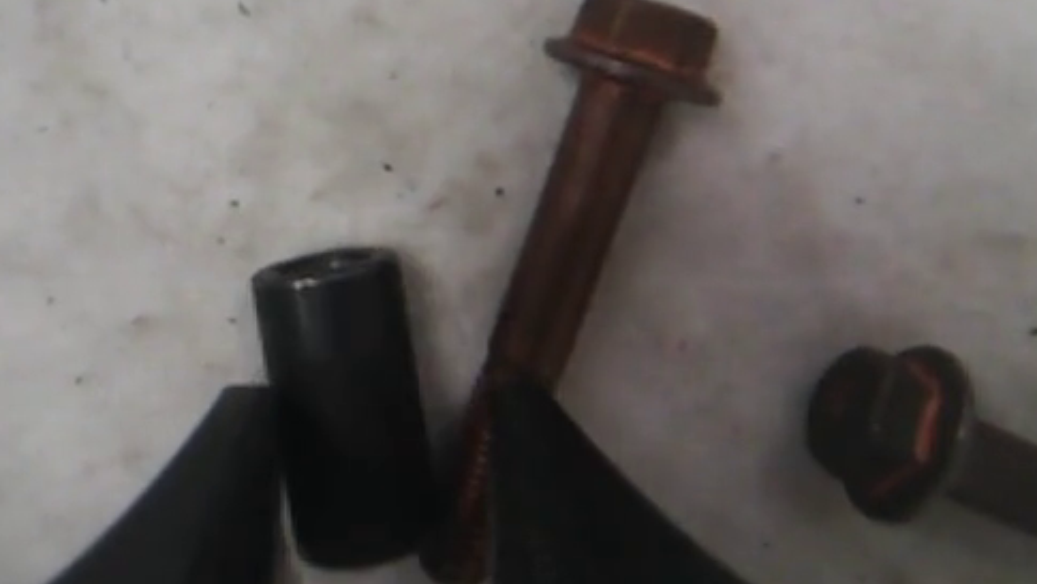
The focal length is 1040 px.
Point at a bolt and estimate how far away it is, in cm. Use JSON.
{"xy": [894, 428], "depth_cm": 11.6}
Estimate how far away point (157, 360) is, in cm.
13.5
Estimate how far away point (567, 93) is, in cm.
13.0
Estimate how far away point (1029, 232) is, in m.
0.128
